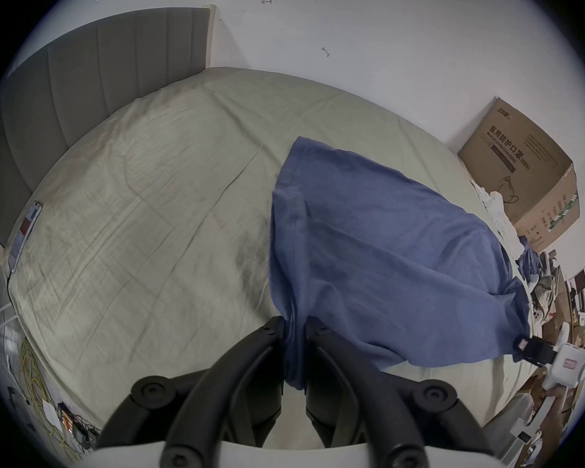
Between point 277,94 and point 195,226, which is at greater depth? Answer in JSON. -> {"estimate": "point 277,94"}
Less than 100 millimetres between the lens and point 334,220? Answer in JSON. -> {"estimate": false}
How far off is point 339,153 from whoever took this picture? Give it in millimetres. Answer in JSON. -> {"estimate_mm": 306}
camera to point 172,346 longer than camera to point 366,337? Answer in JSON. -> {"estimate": false}
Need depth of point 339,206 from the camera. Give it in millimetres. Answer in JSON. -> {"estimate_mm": 247}
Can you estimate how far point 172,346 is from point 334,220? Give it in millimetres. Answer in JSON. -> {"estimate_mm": 221}
